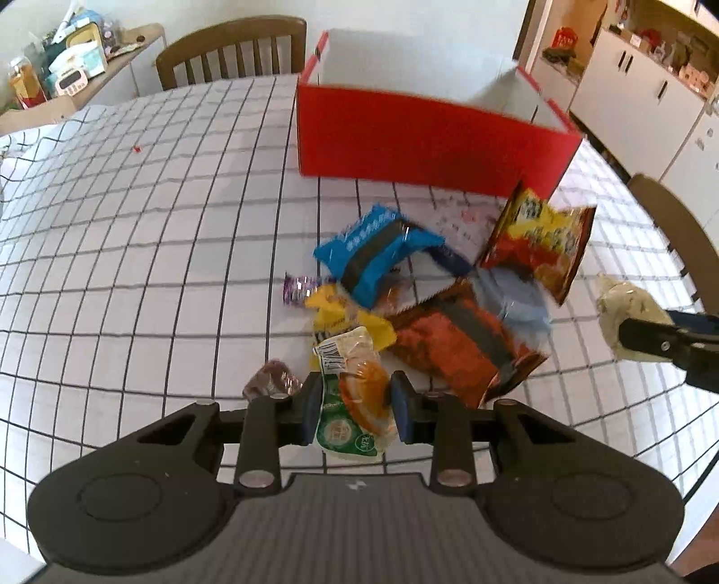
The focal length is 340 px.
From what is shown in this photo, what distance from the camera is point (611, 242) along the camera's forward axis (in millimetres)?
329

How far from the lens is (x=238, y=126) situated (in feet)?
1.257

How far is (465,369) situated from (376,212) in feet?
0.450

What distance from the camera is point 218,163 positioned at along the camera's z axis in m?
0.340

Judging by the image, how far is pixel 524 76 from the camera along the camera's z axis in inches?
13.59

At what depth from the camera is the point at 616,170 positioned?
5.655 ft

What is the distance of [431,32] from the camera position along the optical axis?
2.953 feet

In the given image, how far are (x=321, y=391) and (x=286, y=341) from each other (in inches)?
4.39

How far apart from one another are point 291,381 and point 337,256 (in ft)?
0.337

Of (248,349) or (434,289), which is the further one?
(434,289)

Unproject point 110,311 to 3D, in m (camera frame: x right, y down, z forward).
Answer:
(-0.214, 0.011, 0.236)

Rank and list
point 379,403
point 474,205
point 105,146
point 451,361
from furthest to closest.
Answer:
point 105,146
point 474,205
point 451,361
point 379,403

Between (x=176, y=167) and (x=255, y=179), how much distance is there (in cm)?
11.2

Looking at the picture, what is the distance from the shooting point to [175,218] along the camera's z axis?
0.293m

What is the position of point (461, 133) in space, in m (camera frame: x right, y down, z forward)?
(0.096, -0.150, 0.268)

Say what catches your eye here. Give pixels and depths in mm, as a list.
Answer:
- tablecloth (135, 252): 269 mm

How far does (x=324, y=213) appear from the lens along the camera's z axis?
1.003 ft

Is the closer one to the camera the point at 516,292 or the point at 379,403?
the point at 379,403
